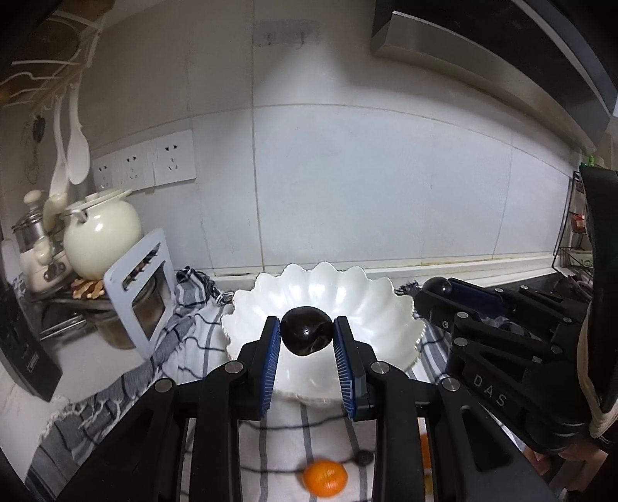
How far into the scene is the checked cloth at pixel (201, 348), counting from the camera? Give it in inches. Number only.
13.5
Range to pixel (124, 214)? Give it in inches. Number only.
11.6
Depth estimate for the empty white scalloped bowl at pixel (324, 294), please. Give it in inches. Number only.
17.2
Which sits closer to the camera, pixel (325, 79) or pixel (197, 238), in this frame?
pixel (325, 79)
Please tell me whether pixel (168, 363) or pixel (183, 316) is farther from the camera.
pixel (183, 316)
